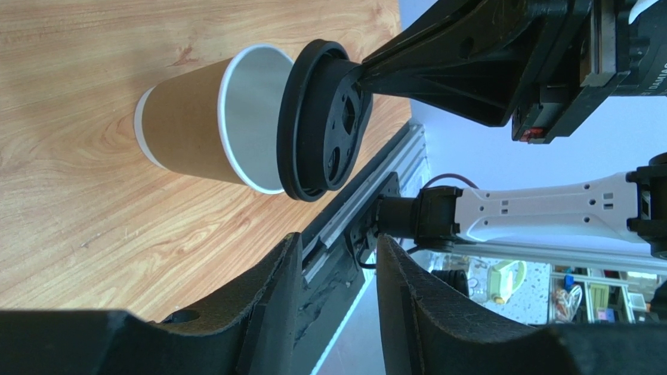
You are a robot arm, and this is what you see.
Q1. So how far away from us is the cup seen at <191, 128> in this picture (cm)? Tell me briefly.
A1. The depth is 21.6 cm.

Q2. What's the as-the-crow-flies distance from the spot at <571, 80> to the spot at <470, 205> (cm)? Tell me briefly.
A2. The distance is about 35.2 cm.

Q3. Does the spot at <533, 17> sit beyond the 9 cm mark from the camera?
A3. yep

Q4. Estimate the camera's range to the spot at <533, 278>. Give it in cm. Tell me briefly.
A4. Roughly 235.9 cm from the viewpoint.

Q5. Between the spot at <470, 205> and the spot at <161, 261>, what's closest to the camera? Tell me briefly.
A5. Closer: the spot at <161, 261>

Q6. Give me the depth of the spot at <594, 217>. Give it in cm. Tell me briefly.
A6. Approximately 37.5 cm.

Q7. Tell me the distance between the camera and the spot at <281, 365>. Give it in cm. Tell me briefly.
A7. About 9.2 cm from the camera.

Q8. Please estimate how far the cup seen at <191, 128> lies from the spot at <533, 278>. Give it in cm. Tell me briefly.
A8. Best guess: 258.6 cm.

